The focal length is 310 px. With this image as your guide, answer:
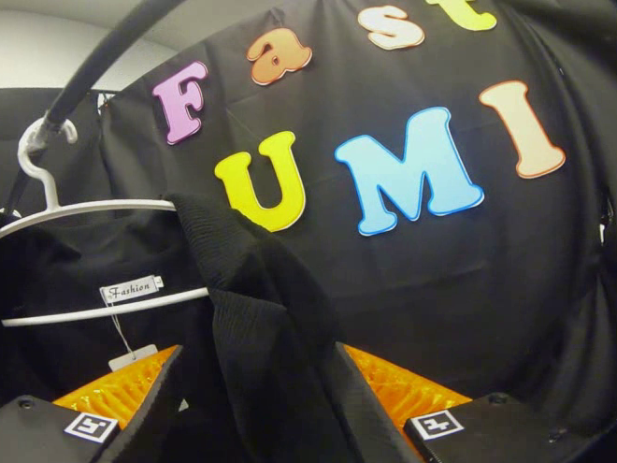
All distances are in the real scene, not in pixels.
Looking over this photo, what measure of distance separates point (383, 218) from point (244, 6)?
8.484 feet

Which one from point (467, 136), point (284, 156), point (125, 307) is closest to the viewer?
point (125, 307)

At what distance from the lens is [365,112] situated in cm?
77.5

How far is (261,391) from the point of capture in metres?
0.162

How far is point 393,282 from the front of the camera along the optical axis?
77.0 cm

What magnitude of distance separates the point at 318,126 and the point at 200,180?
0.457m

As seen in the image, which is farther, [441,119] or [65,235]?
[441,119]

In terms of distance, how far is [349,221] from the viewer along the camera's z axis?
0.814 m

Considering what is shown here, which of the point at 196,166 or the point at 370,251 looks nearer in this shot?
the point at 370,251

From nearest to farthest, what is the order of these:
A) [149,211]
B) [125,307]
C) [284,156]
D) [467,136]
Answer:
1. [125,307]
2. [149,211]
3. [467,136]
4. [284,156]

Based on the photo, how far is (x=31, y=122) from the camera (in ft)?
2.330

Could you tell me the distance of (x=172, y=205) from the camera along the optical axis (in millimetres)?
207

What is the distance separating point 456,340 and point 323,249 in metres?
0.485

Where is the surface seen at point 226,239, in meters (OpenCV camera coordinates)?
(-0.054, 0.007, 0.195)

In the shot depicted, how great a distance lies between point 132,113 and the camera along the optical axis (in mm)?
1030

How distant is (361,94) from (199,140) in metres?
0.585

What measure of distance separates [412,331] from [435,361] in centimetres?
13.4

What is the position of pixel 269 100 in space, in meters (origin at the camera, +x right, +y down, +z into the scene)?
(-0.112, -0.478, 0.876)

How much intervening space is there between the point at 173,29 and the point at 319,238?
2744 millimetres

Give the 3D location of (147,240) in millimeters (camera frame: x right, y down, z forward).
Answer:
(-136, 10, 228)

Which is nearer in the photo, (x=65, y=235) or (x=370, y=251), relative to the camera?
(x=65, y=235)

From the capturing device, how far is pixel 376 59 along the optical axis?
744 millimetres

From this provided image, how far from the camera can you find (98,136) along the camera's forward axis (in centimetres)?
103.9
